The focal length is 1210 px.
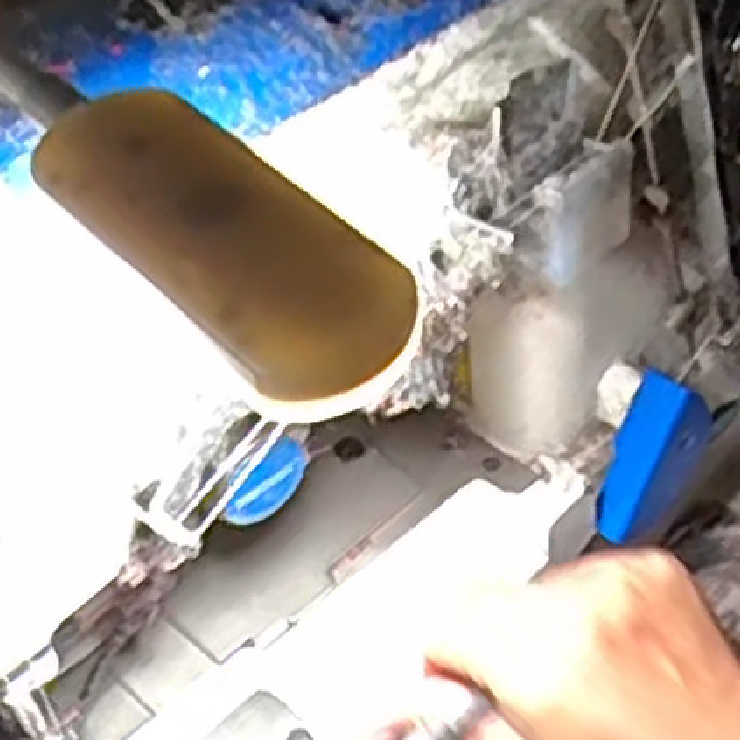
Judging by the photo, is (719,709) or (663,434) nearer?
(719,709)

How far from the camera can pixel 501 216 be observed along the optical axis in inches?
12.72

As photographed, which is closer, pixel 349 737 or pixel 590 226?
pixel 590 226

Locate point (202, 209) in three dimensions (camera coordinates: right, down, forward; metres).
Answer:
(-0.028, -0.026, 0.204)

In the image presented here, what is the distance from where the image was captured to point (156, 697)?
408 mm

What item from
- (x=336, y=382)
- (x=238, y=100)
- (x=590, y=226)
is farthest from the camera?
(x=590, y=226)

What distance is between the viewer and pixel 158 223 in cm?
20.4

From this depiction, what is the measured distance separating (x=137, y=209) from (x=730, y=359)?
0.300 m

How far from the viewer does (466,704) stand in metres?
0.384

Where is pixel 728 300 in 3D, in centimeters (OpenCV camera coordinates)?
(12.3, -2.4, 41.3)

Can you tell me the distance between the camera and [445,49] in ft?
1.042

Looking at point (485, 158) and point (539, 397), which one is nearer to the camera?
point (485, 158)

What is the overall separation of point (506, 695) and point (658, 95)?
17.7 cm

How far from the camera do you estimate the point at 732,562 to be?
0.543 meters

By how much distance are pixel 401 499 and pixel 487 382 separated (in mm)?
55

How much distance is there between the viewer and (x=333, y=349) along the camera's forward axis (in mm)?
191

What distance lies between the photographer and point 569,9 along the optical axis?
347mm

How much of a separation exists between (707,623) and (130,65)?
0.233 metres

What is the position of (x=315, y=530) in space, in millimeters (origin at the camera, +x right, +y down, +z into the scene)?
(-20, 60, 452)

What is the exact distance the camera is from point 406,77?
313 mm

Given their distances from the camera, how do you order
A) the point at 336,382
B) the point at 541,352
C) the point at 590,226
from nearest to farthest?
the point at 336,382 → the point at 590,226 → the point at 541,352

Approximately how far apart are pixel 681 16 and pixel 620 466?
18.4 cm
